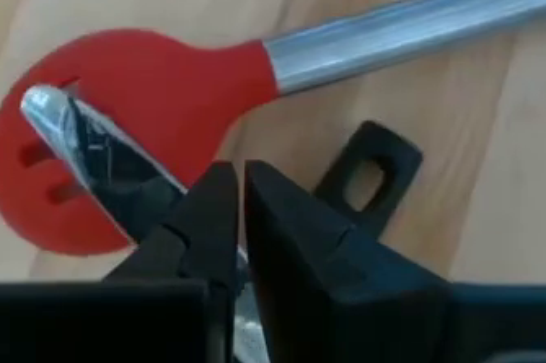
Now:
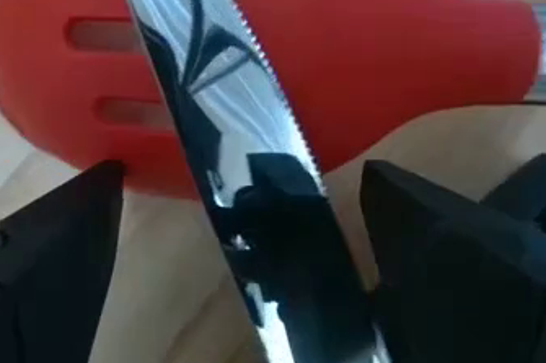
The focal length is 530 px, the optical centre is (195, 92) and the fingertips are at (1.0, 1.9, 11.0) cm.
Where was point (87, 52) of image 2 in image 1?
[34, 165]
